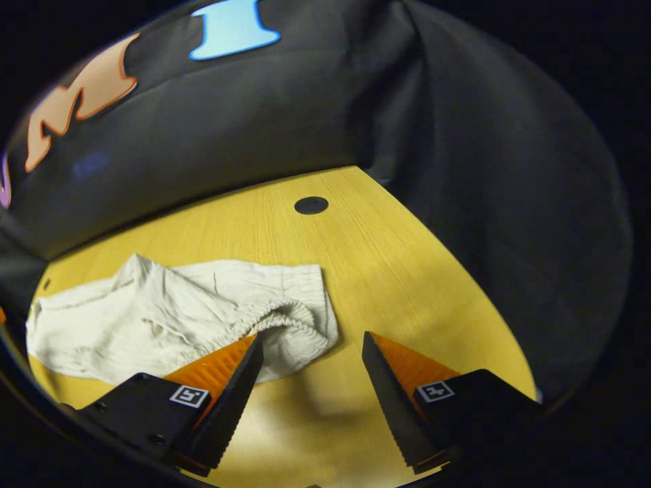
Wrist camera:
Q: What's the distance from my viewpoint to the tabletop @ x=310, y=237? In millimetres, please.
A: 305 millimetres.
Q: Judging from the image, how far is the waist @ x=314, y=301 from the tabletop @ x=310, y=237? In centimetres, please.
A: 12.0 centimetres.
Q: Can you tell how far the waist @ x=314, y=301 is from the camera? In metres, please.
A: 0.213 metres.
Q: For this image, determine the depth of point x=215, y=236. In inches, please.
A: 12.6 inches.
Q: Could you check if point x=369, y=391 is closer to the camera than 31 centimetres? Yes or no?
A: Yes.
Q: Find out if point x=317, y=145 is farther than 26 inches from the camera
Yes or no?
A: No.
